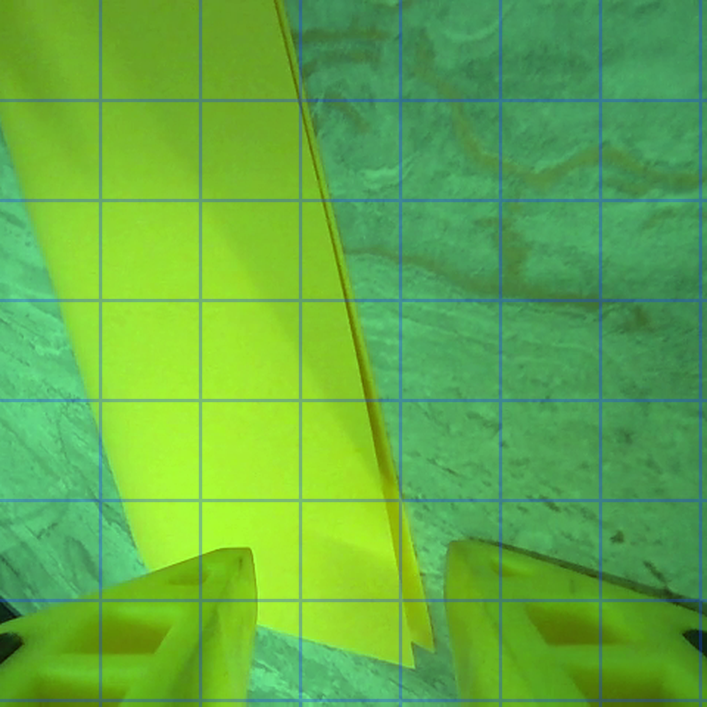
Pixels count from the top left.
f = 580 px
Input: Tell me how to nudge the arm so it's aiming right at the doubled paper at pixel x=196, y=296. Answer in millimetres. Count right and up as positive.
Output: (-31, +32)
